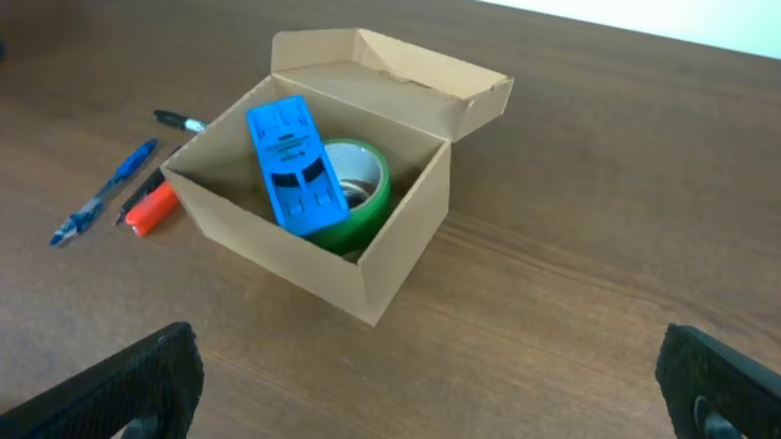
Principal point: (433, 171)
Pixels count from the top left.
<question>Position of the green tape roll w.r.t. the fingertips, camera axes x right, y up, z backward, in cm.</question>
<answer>(-6.6, 3.9, -33.7)</answer>
